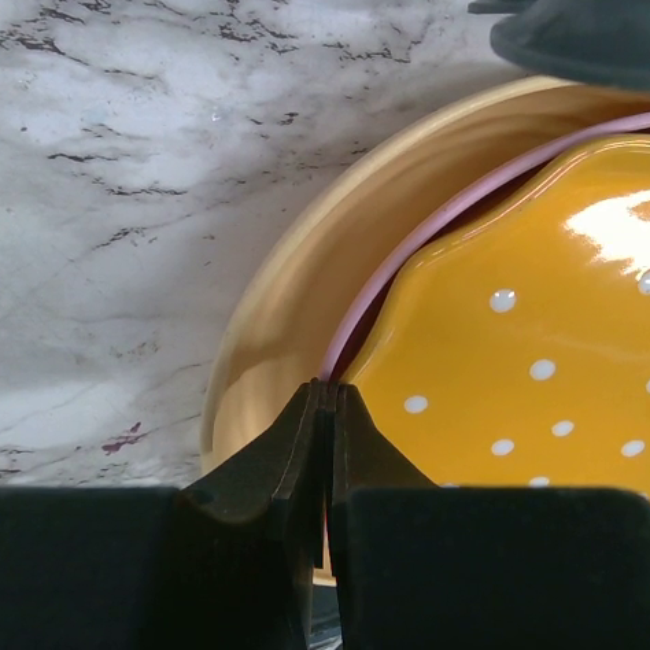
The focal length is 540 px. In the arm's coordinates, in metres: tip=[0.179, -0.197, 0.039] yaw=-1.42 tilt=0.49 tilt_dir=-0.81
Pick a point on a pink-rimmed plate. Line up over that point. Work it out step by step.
Pink-rimmed plate: at (384, 280)
Going straight down, the gripper lands at: (307, 357)
Gap right in the picture ≈ 0.017 m
Gap up in the picture ≈ 0.032 m
Picture right, in the arm's axes = (cos(yaw), sin(yaw)) = (cos(-1.42), sin(-1.42)) = (0.150, -0.989)
Picture up, in the arm's axes = (-sin(yaw), cos(yaw)) = (0.989, 0.150)
Move = gap right × picture right + gap up × picture up = 0.017 × (0.150, -0.989) + 0.032 × (0.989, 0.150) = (0.034, -0.012) m
New position = tip + move = (0.179, -0.197) + (0.034, -0.012) = (0.213, -0.209) m
Length of the move = √(0.034² + (-0.012)²) = 0.036 m
Lined up already (within 0.02 m)? 0.036 ≥ 0.02, so no
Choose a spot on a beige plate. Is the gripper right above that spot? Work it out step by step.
Beige plate: at (280, 287)
Going straight down, the gripper lands at: (307, 357)
Gap right in the picture ≈ -0.007 m
Gap up in the picture ≈ 0.027 m
Picture right, in the arm's axes = (cos(yaw), sin(yaw)) = (cos(-1.42), sin(-1.42)) = (0.150, -0.989)
Picture up, in the arm's axes = (-sin(yaw), cos(yaw)) = (0.989, 0.150)
Move = gap right × picture right + gap up × picture up = -0.007 × (0.150, -0.989) + 0.027 × (0.989, 0.150) = (0.026, 0.011) m
New position = tip + move = (0.179, -0.197) + (0.026, 0.011) = (0.205, -0.186) m
Length of the move = √(0.026² + 0.011²) = 0.028 m
Lined up (within 0.02 m)? 0.028 ≥ 0.02, so no
